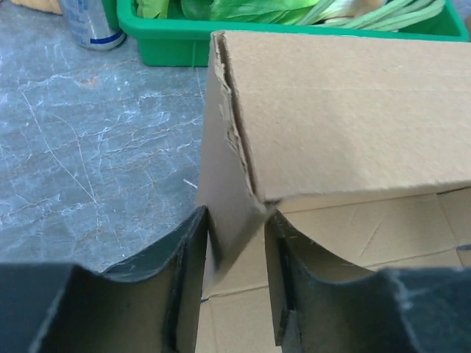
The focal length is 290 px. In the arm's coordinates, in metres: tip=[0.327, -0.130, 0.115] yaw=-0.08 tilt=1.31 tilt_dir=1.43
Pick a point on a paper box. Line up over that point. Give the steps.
Paper box: pixel (342, 132)
Going straight down, the gripper lands at: (235, 214)
Error right in the picture ≈ 0.021 m
Error up in the picture ≈ 0.006 m
Picture right, in the arm's axes = (cos(yaw), sin(yaw)) = (cos(-0.08), sin(-0.08)) = (0.997, -0.080)
Picture up, in the arm's axes = (-sin(yaw), cos(yaw)) = (0.080, 0.997)
Move = error right × picture right + error up × picture up = 0.021 × (0.997, -0.080) + 0.006 × (0.080, 0.997) = (0.021, 0.004) m
Goal = tip + move = (0.327, -0.130) + (0.021, 0.004) = (0.348, -0.126) m
Length of the move = √(0.021² + 0.004²) = 0.021 m
Lined up already (within 0.02 m)? 0.021 ≥ 0.02, so no
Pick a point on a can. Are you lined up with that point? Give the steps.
Can: pixel (84, 15)
Going straight down, the gripper lands at: (235, 214)
Error right in the picture ≈ -0.125 m
Error up in the picture ≈ 0.190 m
Picture right, in the arm's axes = (cos(yaw), sin(yaw)) = (cos(-0.08), sin(-0.08)) = (0.997, -0.080)
Picture up, in the arm's axes = (-sin(yaw), cos(yaw)) = (0.080, 0.997)
Move = error right × picture right + error up × picture up = -0.125 × (0.997, -0.080) + 0.190 × (0.080, 0.997) = (-0.109, 0.199) m
Goal = tip + move = (0.327, -0.130) + (-0.109, 0.199) = (0.218, 0.069) m
Length of the move = √((-0.109)² + 0.199²) = 0.227 m
Lined up (within 0.02 m)? 0.227 ≥ 0.02, so no
